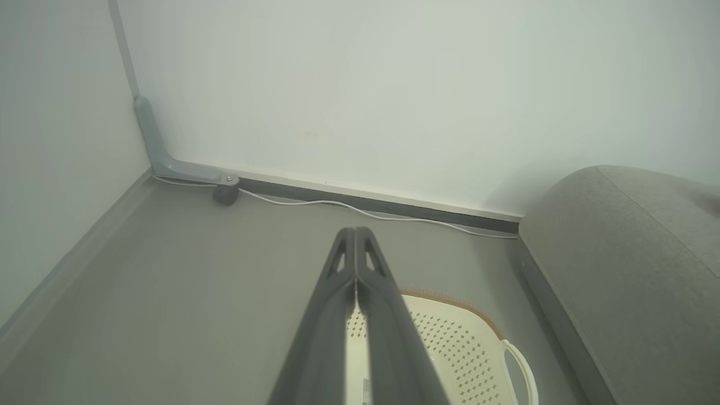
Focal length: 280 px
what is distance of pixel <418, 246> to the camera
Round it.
roughly 76 cm
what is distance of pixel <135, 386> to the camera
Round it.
roughly 41 cm
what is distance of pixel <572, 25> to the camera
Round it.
roughly 51 cm
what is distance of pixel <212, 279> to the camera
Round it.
roughly 57 cm
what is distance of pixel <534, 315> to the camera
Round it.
roughly 66 cm
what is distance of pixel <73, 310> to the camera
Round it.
roughly 47 cm
